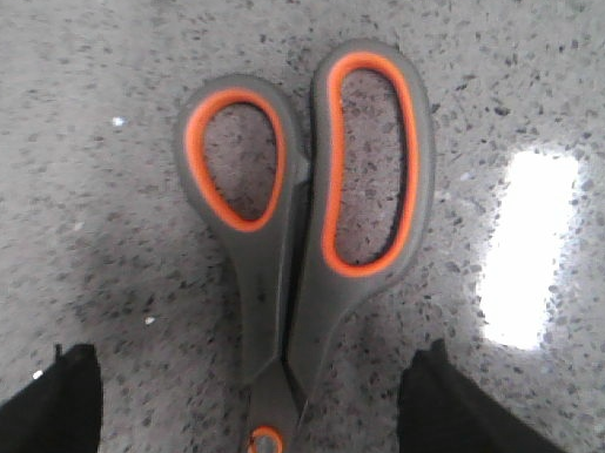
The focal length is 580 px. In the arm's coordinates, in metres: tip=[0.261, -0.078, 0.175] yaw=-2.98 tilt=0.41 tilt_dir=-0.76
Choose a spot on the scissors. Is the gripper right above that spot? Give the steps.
Scissors: pixel (296, 285)
Where the gripper would land: (296, 333)
Offset right in the image ≈ -0.001 m
Offset up in the image ≈ 0.013 m
Image right, in the arm's axes = (cos(yaw), sin(yaw)) = (cos(-2.98), sin(-2.98)) = (-0.987, -0.161)
Image up, in the arm's axes = (-sin(yaw), cos(yaw)) = (0.161, -0.987)
Move = offset right × image right + offset up × image up = -0.001 × (-0.987, -0.161) + 0.013 × (0.161, -0.987) = (0.003, -0.013) m
Target = tip + move = (0.261, -0.078) + (0.003, -0.013) = (0.264, -0.091) m
Distance to move = √(0.003² + (-0.013)²) = 0.013 m
Lined up (within 0.02 m)? 0.013 < 0.02, so yes
